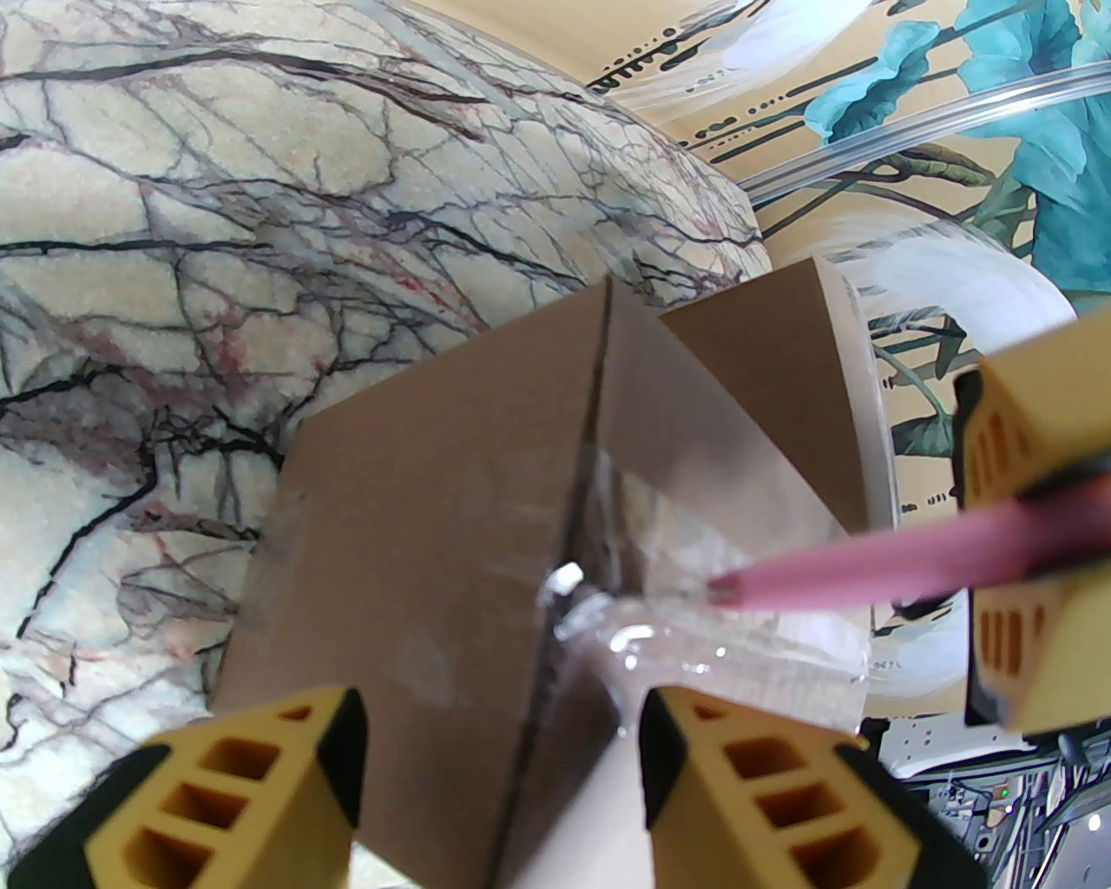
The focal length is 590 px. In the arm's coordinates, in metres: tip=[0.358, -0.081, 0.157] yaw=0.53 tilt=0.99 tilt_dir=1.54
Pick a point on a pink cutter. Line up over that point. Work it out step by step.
Pink cutter: at (851, 565)
Spot straight below the gripper: (473, 694)
Gap right in the image ≈ 0.019 m
Gap up in the image ≈ 0.017 m
Image right, in the arm's axes = (cos(yaw), sin(yaw)) = (cos(0.53), sin(0.53)) = (0.863, 0.506)
Image up, in the arm's axes = (-sin(yaw), cos(yaw)) = (-0.506, 0.863)
Move = gap right × image right + gap up × image up = 0.019 × (0.863, 0.506) + 0.017 × (-0.506, 0.863) = (0.008, 0.024) m
Goal = tip + move = (0.358, -0.081) + (0.008, 0.024) = (0.366, -0.057) m
Distance to move = √(0.008² + 0.024²) = 0.025 m
Lined up already (within 0.02 m)? 0.025 ≥ 0.02, so no
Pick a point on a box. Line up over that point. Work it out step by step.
Box: at (416, 538)
Spot straight below the gripper: (473, 694)
Gap right in the image ≈ 0.010 m (as if seen from straight overhead; perspective puts the point's pixel left of the landing spot)
Gap up in the image ≈ 0.031 m
Image right, in the arm's axes = (cos(yaw), sin(yaw)) = (cos(0.53), sin(0.53)) = (0.863, 0.506)
Image up, in the arm's axes = (-sin(yaw), cos(yaw)) = (-0.506, 0.863)
Move = gap right × image right + gap up × image up = 0.010 × (0.863, 0.506) + 0.031 × (-0.506, 0.863) = (-0.007, 0.032) m
Goal = tip + move = (0.358, -0.081) + (-0.007, 0.032) = (0.351, -0.049) m
Distance to move = √((-0.007)² + 0.032²) = 0.033 m
Lined up already (within 0.02 m)? 0.033 ≥ 0.02, so no
